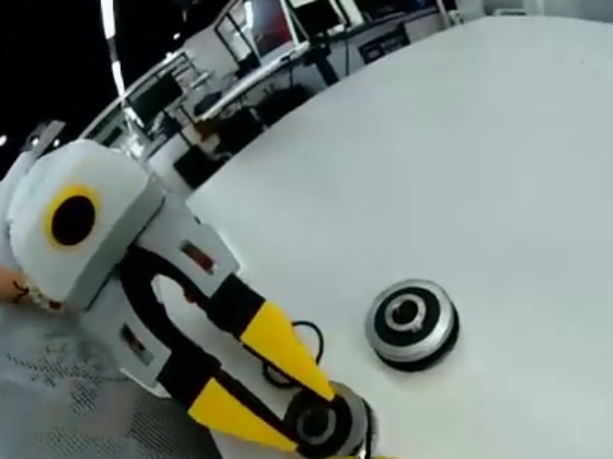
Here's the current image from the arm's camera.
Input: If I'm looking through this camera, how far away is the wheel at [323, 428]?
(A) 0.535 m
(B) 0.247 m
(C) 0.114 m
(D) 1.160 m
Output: C
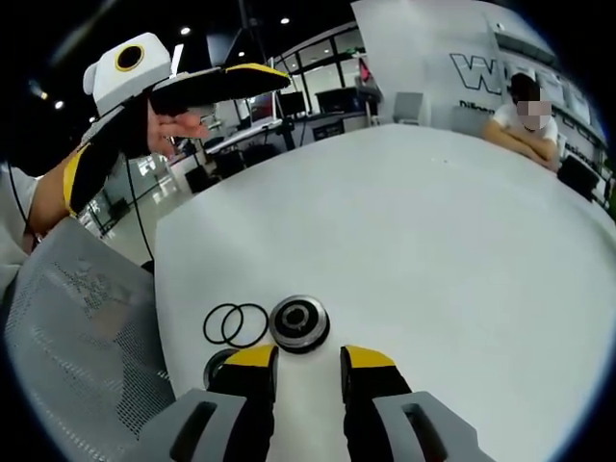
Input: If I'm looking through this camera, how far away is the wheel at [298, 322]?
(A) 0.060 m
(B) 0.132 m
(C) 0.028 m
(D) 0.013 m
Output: B
